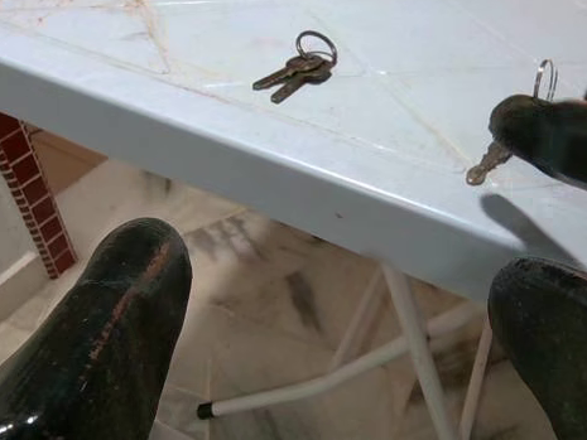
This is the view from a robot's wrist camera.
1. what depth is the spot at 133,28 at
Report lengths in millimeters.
327 millimeters.
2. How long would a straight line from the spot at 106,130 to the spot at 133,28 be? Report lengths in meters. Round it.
0.08 meters.
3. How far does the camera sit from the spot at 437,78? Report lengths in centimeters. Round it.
30 centimeters.
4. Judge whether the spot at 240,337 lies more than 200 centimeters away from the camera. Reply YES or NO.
NO.
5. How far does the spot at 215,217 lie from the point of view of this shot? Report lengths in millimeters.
1187 millimeters.
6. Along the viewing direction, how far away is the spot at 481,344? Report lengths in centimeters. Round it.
89 centimeters.
